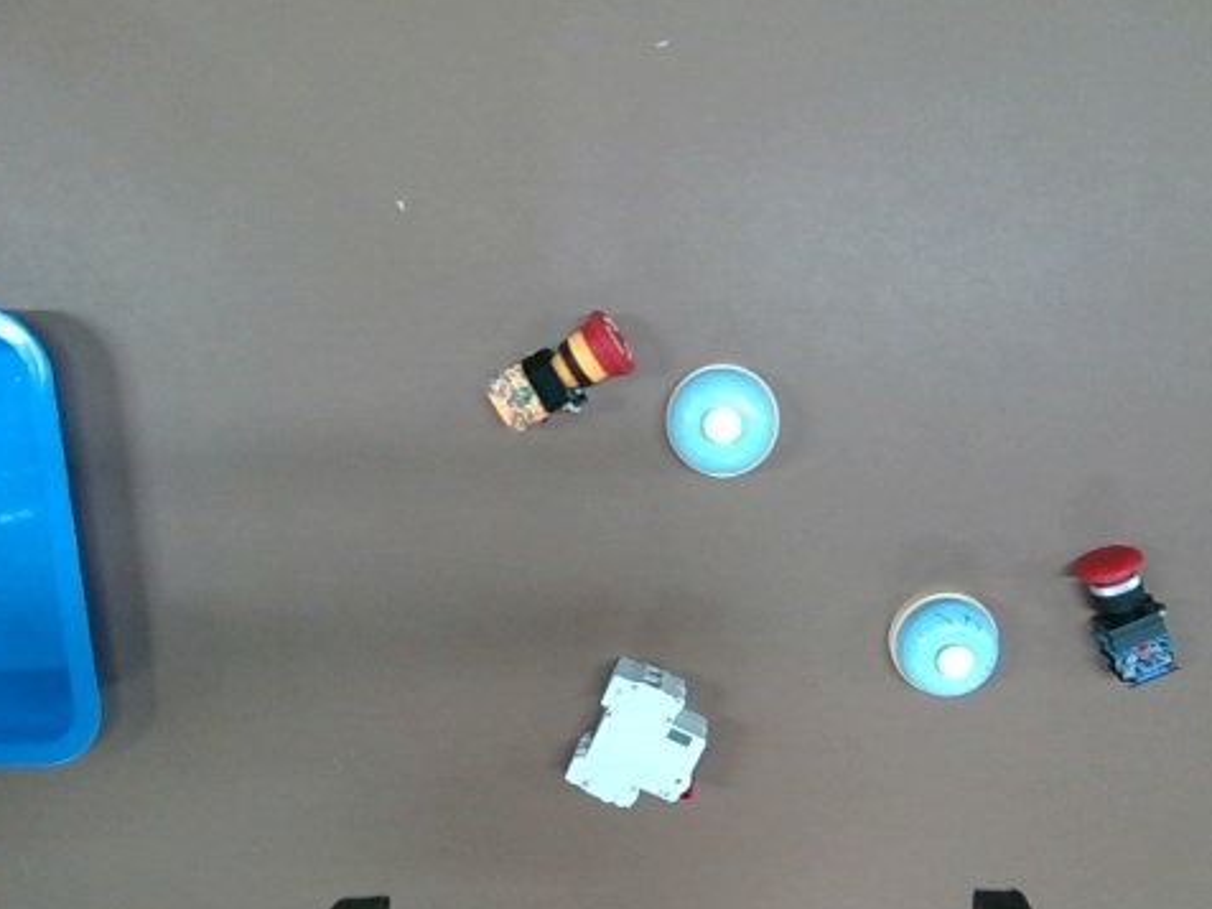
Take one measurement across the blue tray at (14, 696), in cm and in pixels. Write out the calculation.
Actual size ~ 25.7 cm
Opposite edges: (14, 319), (14, 765)
Size in pixels = 765 - 319 = 446 px
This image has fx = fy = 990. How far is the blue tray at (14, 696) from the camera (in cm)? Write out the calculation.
Depth = focal length * actual size / size in pixels = 990 * 25.7 / 446 = 57.0 cm
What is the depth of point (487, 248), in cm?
54.6
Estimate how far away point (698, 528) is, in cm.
58.3
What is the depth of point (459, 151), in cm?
53.5
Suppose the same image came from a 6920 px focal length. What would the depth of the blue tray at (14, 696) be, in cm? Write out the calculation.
Depth = focal length * actual size / size in pixels = 6920 * 25.7 / 446 = 398.8 cm
